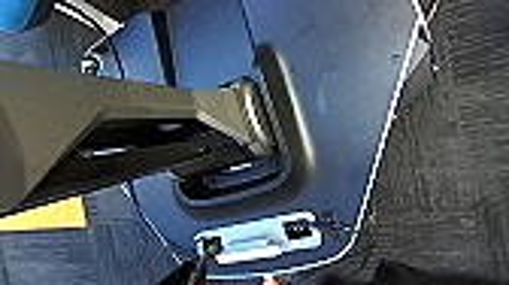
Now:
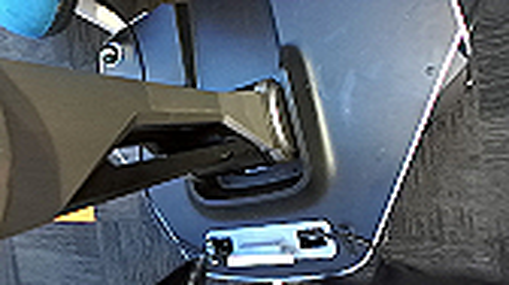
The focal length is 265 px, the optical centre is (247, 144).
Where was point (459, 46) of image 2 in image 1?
[419, 33]
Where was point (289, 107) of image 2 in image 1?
[265, 103]
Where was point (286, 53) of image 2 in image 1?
[259, 52]
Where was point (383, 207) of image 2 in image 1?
[362, 193]
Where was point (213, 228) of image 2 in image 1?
[202, 229]
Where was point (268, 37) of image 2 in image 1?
[243, 38]
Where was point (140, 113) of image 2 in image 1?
[108, 108]
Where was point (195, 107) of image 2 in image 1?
[167, 103]
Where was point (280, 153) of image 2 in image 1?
[258, 146]
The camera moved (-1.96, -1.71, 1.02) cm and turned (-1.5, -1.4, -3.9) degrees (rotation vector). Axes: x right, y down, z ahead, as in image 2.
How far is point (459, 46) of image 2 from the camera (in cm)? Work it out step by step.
Match in image 1: (419, 33)
Lens distortion: small
With the camera's turn undone = (419, 33) rotated by (1.5, 1.4, 3.9) degrees = (438, 35)
Parallax in x = 438 - 459 = -21 px
Pixels from centre = 438 - 247 = 191 px
Depth = (focal length * move right - pixels from centre * move ahead) / parallax = (265 * (-1.96) - 191 * 1.02) / (-21) = (-519.4 - 194.82) / (-21) = -714.22 / (-21) = 34.0 cm
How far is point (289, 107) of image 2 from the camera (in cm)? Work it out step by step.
Match in image 1: (265, 103)
Lens distortion: small
With the camera's turn undone = (265, 103) rotated by (1.5, 1.4, 3.9) degrees = (275, 97)
Parallax in x = 275 - 289 = -14 px
Pixels from centre = 275 - 247 = 28 px
Depth = (focal length * move right - pixels from centre * move ahead) / parallax = (265 * (-1.96) - 28 * 1.02) / (-14) = (-519.4 - 28.56) / (-14) = -547.96 / (-14) = 39.1 cm
